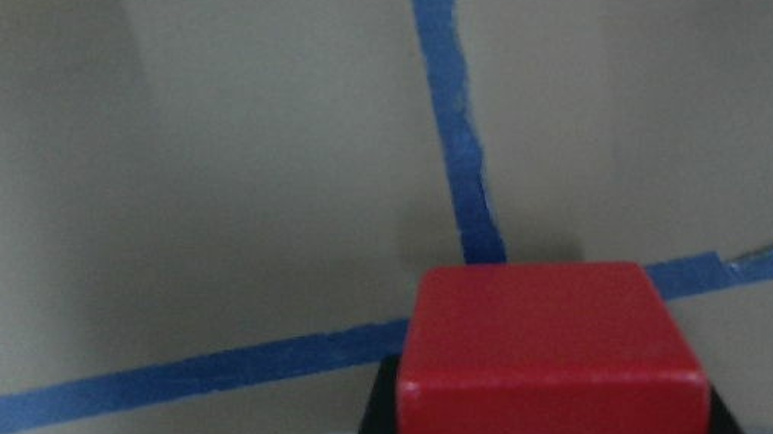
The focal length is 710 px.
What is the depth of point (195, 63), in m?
0.16
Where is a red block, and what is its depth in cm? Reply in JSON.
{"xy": [552, 382], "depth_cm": 11.6}
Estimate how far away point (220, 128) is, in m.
0.17
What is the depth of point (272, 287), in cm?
17.5
